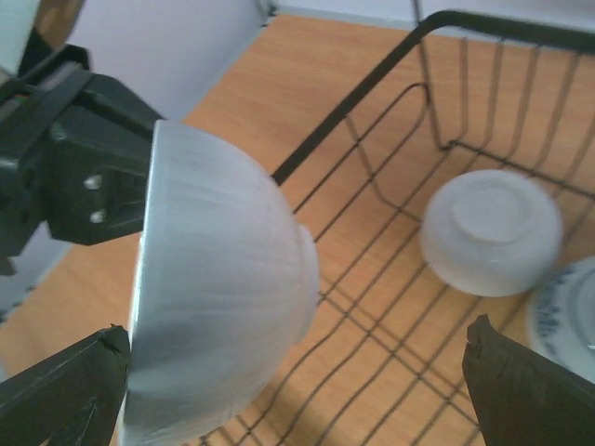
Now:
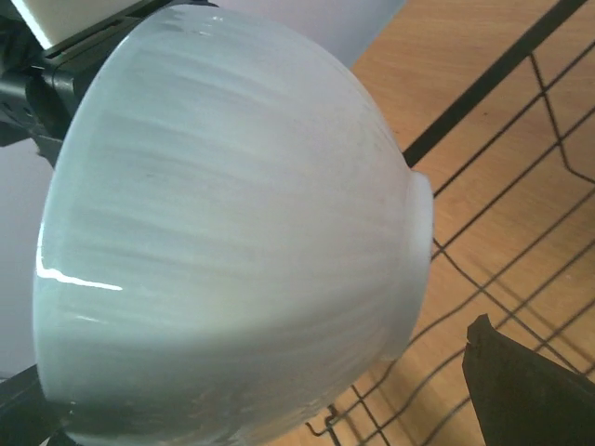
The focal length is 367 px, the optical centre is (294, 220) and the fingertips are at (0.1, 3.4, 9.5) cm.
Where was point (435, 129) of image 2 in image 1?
[291, 162]
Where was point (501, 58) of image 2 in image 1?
[327, 119]
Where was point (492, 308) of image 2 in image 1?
[333, 311]
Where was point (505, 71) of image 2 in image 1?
[331, 126]
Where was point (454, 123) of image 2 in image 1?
[303, 157]
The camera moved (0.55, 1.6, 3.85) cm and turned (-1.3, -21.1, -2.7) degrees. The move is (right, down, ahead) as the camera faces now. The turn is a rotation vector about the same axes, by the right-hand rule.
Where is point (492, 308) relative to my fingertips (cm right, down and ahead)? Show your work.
In image 1: (333, 311)
Lens distortion: small, but there's too little parallax to triangulate reliably
Estimated depth ~ 29.3 cm
Right of the camera ~ 15.9 cm
Down from the camera ~ 7.2 cm
From the fingertips = (right, down, depth) - fingertips = (15.9, 7.2, 29.3) - (0.1, 3.4, 9.5) = (15.8, 3.8, 19.8) cm
Would the fingertips close on that exact spot? no
